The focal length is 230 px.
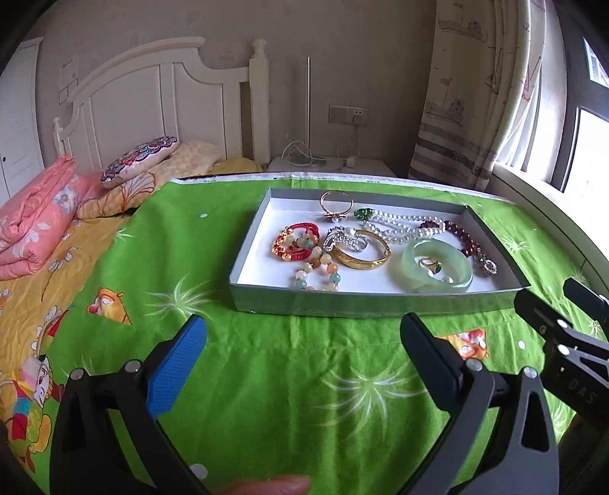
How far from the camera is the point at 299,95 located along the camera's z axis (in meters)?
0.849

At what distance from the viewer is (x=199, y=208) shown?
31.8 cm

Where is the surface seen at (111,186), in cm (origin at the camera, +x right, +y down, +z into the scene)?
(-73.9, -24.9, 65.3)

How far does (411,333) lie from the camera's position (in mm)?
93

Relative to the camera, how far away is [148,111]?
808 millimetres

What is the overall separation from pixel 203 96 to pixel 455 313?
112.7 cm

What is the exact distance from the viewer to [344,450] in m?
0.098

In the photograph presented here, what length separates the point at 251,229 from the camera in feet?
0.721

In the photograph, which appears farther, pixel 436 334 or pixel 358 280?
pixel 358 280

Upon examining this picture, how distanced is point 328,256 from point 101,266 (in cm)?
26.4

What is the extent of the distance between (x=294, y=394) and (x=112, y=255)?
0.262m

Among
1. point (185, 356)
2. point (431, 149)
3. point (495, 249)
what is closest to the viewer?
point (185, 356)

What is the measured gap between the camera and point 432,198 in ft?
1.195

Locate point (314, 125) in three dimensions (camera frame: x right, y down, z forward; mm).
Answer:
(48, -553, 932)

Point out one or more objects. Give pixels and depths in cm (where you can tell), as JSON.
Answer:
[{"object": "red cord bracelet", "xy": [295, 243]}, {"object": "pale green jade bangle", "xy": [437, 268]}, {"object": "pearl strand", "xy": [400, 225]}, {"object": "white headboard", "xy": [152, 99], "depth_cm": 77.2}, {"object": "gold ring", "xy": [336, 203]}, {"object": "gold bangle", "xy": [360, 255]}]

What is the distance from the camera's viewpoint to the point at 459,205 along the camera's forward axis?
0.934 feet

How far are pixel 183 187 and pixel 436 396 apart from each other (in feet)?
1.482

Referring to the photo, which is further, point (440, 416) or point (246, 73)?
point (246, 73)
